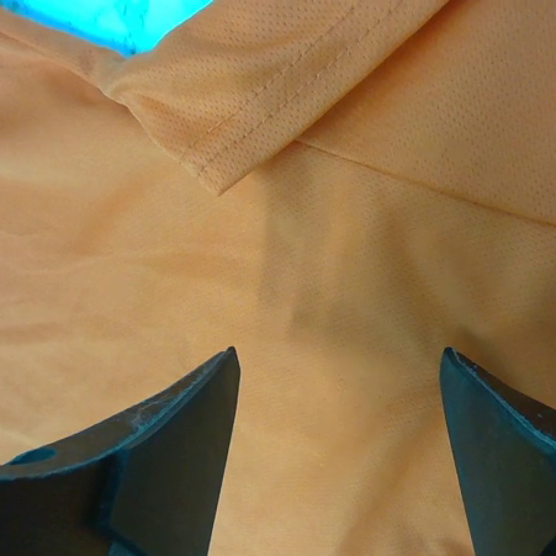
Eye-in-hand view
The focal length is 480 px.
- What's the forward offset of the cloth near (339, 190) from the fingertips along the tool axis?
- 1.6 in
